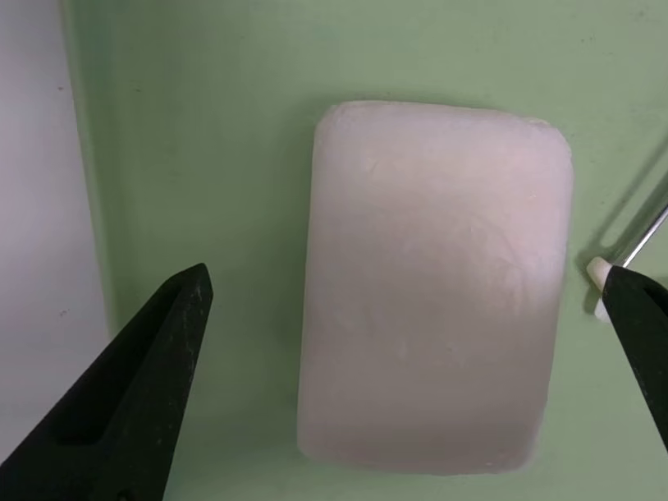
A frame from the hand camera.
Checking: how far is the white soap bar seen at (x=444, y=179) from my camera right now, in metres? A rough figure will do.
Roughly 0.12 metres
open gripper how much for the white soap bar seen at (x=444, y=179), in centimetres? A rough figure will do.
Roughly 6 centimetres
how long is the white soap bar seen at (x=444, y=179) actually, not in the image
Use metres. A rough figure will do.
Roughly 0.09 metres
